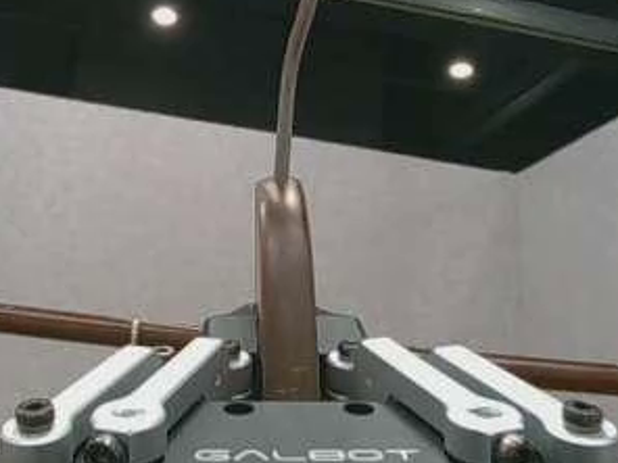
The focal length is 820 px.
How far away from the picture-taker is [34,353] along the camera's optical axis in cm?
199.9

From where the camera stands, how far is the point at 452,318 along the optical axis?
7.772 ft

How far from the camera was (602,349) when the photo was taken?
1.938 meters

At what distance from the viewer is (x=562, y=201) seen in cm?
216.3

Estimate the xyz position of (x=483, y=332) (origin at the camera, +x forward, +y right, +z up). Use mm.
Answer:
(2349, 476, -274)

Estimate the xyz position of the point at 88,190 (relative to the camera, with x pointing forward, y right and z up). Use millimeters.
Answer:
(2166, -595, 110)

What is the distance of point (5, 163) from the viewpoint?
6.954 ft

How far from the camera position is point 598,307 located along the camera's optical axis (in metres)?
2.003

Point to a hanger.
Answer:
(289, 265)

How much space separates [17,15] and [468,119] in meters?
2.456

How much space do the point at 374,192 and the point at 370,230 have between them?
11.3cm

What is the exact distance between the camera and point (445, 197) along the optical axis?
2454 millimetres

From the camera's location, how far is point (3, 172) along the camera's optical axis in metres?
2.113
